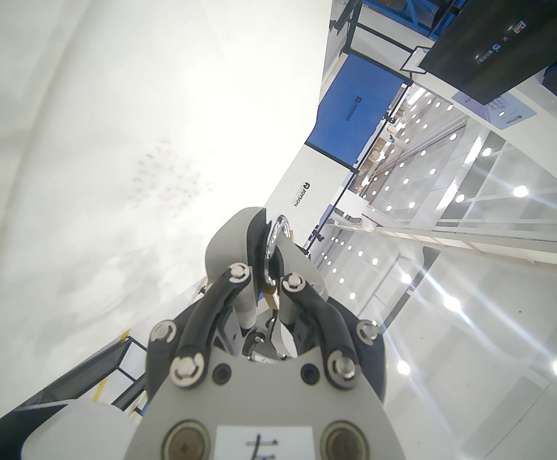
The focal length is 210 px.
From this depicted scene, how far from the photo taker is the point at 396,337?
7803mm

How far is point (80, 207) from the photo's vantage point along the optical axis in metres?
0.133

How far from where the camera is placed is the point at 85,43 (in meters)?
0.084

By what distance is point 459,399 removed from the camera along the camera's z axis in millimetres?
5135

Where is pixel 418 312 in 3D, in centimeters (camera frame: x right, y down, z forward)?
(551.4, 304.8, 748.7)

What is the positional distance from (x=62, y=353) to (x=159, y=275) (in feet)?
0.462

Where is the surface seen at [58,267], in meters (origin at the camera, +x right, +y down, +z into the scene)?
(-0.157, 0.028, 0.144)

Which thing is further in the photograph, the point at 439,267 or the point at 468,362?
the point at 439,267

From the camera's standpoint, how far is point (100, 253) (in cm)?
17.6

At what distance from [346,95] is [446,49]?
53.03 inches

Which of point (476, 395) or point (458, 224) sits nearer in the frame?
point (476, 395)

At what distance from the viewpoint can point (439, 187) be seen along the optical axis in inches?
316.31

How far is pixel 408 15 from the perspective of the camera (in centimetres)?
200.0

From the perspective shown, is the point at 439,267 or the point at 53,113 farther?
the point at 439,267

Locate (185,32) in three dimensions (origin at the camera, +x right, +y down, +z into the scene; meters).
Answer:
(-0.054, -0.124, 0.123)

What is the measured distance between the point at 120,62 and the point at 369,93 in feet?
11.910

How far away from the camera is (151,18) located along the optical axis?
10.1cm

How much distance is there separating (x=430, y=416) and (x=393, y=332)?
2.880 meters

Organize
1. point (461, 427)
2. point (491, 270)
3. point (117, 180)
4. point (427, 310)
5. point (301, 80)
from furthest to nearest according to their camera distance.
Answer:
point (427, 310) > point (491, 270) > point (461, 427) > point (301, 80) > point (117, 180)

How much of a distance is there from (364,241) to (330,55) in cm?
967.2

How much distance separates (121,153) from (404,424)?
31.464 feet

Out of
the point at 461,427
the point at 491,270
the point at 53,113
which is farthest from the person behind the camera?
the point at 491,270

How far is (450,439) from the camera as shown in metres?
4.799
